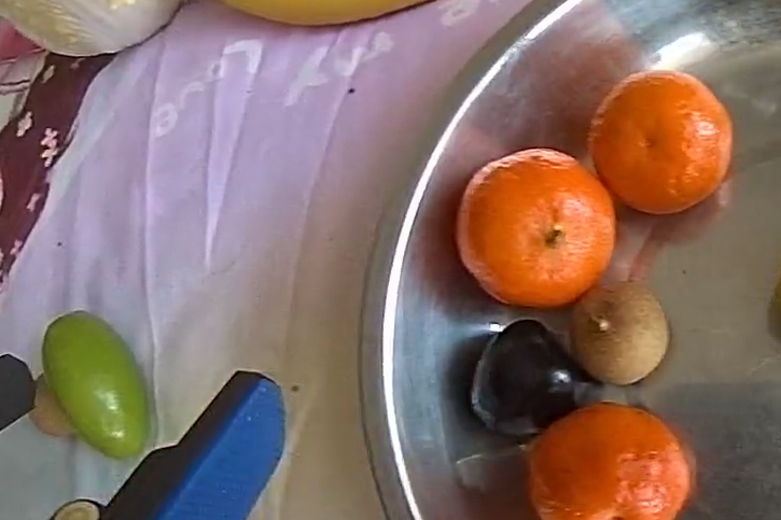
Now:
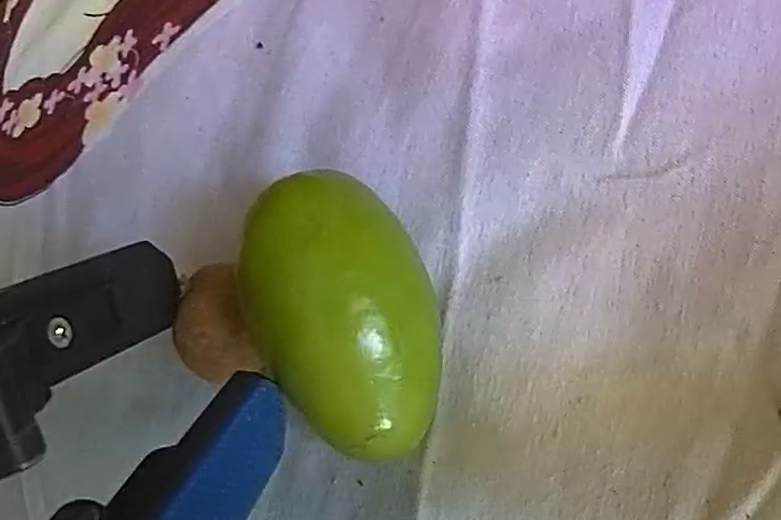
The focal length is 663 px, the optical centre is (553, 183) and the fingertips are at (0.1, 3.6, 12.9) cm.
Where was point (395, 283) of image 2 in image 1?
[113, 360]
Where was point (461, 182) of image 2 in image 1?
[147, 298]
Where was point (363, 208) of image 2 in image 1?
[89, 323]
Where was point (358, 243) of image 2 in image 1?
[88, 340]
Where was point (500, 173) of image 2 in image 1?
[161, 289]
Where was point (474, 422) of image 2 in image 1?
[172, 427]
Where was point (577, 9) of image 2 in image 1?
[185, 184]
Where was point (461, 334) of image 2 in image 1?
[161, 381]
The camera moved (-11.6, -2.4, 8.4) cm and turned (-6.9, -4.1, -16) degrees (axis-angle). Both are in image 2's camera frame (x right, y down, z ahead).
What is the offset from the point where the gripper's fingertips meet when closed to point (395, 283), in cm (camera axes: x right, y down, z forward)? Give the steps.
Match in image 1: (113, 360)
Lens distortion: too large to triangulate
Estimated depth ≈ 11.0 cm
Right of the camera = (x − centre x) × depth ÷ focal length = (395 − 553) × 11.0 ÷ 663 = -2.6 cm
Down from the camera = (y − centre y) × depth ÷ focal length = (283 − 183) × 11.0 ÷ 663 = 1.7 cm
From the fingertips = (right, down, depth) − fingertips = (-2.6, 1.7, 11.0) − (0.1, 3.6, 12.9) = (-2.7, -1.9, -1.9) cm
Between the fingers? no
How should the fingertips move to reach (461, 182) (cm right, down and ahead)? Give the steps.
Match in image 1: (147, 298)
Lens distortion: too large to triangulate
Estimated depth ≈ 13.4 cm
Right of the camera = (x − centre x) × depth ÷ focal length = (461 − 553) × 13.4 ÷ 663 = -1.9 cm
Down from the camera = (y − centre y) × depth ÷ focal length = (182 − 183) × 13.4 ÷ 663 = 0.0 cm
From the fingertips = (right, down, depth) − fingertips = (-1.9, 0.0, 13.4) − (0.1, 3.6, 12.9) = (-2.0, -3.6, 0.5) cm
Between the fingers? no
